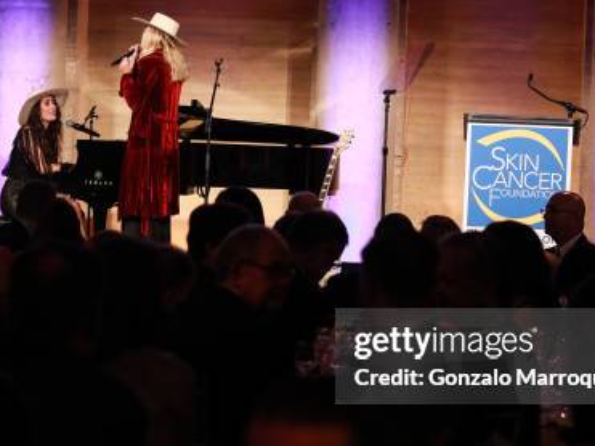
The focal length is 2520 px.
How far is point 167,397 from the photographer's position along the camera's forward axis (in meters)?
6.76

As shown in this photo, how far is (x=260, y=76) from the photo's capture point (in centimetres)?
2937

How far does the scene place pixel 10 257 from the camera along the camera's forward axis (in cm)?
1074

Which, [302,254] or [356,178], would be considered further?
[356,178]

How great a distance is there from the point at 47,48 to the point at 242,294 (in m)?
17.1

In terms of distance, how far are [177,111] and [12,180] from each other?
3027 millimetres

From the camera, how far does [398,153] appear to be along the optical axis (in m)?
28.9

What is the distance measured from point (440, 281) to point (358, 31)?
690 inches

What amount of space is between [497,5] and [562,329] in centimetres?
2185

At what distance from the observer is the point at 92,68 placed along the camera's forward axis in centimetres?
2933

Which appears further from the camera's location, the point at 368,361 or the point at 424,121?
the point at 424,121

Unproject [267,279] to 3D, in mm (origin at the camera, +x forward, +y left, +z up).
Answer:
(8727, 105, -197)

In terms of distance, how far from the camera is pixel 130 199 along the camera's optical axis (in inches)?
834

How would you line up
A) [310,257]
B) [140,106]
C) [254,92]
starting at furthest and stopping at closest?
[254,92] → [140,106] → [310,257]

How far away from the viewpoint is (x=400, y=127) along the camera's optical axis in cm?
2837

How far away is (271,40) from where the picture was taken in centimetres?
2947

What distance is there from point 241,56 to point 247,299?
2083 centimetres

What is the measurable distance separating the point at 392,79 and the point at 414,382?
1861cm

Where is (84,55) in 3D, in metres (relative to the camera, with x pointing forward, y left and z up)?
(28.95, 2.45, 1.92)

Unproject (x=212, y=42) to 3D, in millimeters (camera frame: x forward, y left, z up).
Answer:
(29406, 990, 2102)

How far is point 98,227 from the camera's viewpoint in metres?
21.7

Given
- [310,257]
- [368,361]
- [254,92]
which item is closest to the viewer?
[368,361]

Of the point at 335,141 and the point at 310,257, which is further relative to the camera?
the point at 335,141
